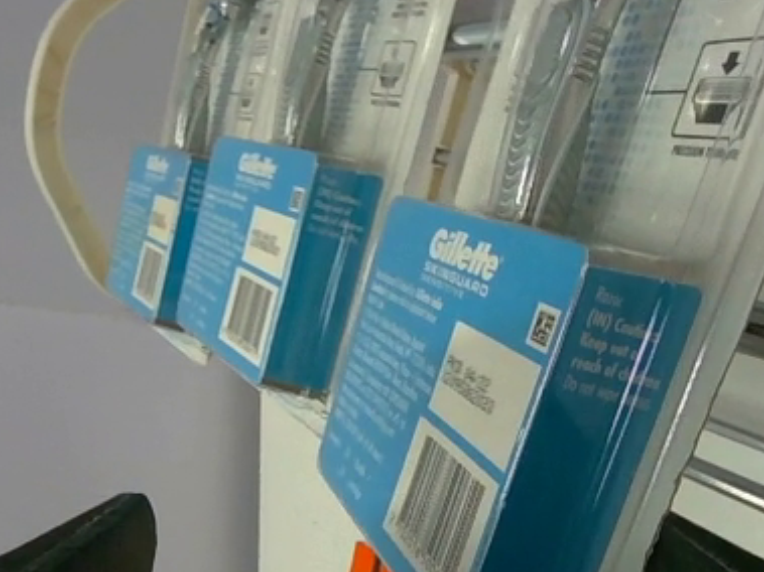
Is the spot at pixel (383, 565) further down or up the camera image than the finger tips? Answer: down
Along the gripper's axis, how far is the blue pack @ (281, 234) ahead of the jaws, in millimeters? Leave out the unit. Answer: 108
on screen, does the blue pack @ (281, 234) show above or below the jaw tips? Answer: above
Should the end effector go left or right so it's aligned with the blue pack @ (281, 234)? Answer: left
